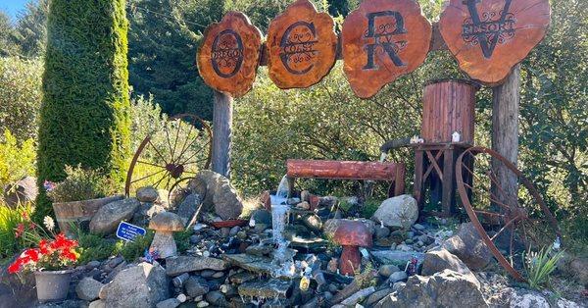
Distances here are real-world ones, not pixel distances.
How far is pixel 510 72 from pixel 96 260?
16.0 feet

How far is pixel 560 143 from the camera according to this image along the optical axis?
6.59 metres

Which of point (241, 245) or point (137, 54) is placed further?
point (137, 54)

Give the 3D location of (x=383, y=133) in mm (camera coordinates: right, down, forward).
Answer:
(1428, -320, 9102)

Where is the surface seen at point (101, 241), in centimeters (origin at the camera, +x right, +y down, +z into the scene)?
(-216, 99, 643)

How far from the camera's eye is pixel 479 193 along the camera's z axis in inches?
300

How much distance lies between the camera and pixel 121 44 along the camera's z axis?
8078 millimetres

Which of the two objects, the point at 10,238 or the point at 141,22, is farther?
the point at 141,22

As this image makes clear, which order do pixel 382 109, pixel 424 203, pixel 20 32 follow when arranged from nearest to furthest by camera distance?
1. pixel 424 203
2. pixel 382 109
3. pixel 20 32

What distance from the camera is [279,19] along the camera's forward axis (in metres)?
7.59

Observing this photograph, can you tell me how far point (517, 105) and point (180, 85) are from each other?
17043mm

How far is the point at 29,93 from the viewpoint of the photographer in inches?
543

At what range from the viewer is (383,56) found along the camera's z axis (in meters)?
6.91

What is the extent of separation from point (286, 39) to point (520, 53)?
2.96m

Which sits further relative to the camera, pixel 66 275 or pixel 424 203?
pixel 424 203

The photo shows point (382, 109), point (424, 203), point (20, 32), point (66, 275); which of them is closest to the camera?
point (66, 275)

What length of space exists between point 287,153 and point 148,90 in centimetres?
1361

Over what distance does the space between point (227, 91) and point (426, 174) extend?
3097mm

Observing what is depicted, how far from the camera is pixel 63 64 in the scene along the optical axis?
7.71 metres

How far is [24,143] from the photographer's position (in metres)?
10.7

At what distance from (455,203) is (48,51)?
566cm

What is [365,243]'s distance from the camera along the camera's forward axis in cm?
516

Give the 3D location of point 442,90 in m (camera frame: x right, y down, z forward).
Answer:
(1.64, -0.70, 6.31)
